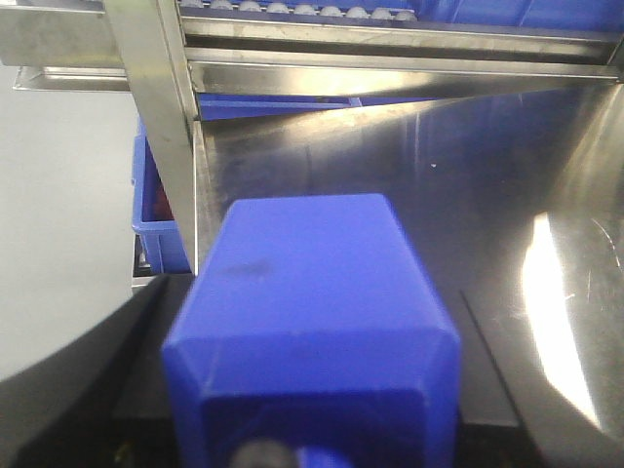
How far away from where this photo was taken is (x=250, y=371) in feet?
0.22

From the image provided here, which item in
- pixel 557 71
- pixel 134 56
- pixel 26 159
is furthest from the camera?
pixel 26 159

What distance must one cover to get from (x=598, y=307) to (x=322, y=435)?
42.9 centimetres

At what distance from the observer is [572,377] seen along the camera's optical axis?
0.37 m

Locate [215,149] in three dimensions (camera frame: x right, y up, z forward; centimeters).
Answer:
(-9.0, 6.6, 51.9)

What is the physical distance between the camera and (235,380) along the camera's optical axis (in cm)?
6.8

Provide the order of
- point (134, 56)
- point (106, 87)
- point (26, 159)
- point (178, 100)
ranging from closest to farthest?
1. point (134, 56)
2. point (178, 100)
3. point (106, 87)
4. point (26, 159)

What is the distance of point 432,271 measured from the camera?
0.43 meters

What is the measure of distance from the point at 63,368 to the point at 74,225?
59.58 inches

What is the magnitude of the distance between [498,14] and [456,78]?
10.7cm

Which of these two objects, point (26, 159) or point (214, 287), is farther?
point (26, 159)

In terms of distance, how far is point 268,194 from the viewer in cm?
47.9

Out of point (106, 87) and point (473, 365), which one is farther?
point (106, 87)

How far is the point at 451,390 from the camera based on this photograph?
7.0cm

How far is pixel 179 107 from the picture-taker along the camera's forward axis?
0.53 m

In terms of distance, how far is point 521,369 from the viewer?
0.08m

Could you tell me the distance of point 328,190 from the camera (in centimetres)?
48.3

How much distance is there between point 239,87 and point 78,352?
48.0 cm

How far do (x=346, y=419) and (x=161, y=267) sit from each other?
0.90m

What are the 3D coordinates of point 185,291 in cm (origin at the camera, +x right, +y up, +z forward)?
(-2.5, -1.8, 10.6)

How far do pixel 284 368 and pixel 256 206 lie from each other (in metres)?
0.06

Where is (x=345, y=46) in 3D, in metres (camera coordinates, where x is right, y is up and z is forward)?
(0.054, 0.193, 0.567)

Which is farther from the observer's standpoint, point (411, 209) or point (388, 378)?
point (411, 209)
